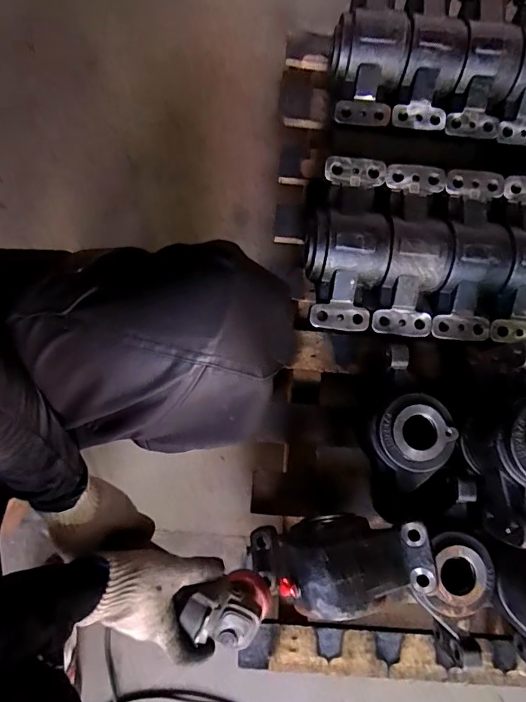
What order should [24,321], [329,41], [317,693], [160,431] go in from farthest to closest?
[329,41] > [317,693] > [160,431] > [24,321]

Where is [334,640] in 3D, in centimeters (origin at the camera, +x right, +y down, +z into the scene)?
(10.0, 40.5, 61.3)

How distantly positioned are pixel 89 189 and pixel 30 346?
0.677 m

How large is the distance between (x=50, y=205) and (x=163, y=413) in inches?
29.31

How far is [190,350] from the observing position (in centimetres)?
28.0

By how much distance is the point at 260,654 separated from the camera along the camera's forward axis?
1.994 ft

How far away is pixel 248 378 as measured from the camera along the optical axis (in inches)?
11.45

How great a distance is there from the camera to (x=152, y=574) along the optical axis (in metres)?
0.459

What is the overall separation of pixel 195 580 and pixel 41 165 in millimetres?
835

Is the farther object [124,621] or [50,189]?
[50,189]

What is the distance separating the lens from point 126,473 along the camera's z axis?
2.385 ft

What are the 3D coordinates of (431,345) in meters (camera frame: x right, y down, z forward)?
(0.255, -0.008, 0.670)

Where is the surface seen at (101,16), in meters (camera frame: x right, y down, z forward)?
(-0.379, -0.783, 1.012)

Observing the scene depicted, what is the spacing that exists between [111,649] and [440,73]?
3.402ft

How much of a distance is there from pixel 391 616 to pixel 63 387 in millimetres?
633

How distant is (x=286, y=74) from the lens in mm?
866

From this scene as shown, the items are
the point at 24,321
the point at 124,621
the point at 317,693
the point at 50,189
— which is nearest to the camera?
the point at 24,321

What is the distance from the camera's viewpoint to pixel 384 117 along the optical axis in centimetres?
67.5

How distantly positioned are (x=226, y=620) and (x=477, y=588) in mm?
307

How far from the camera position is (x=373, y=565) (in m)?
0.504

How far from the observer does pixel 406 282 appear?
60.7 centimetres

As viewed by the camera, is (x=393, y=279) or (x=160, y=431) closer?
(x=160, y=431)

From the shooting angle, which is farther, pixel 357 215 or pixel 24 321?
pixel 357 215
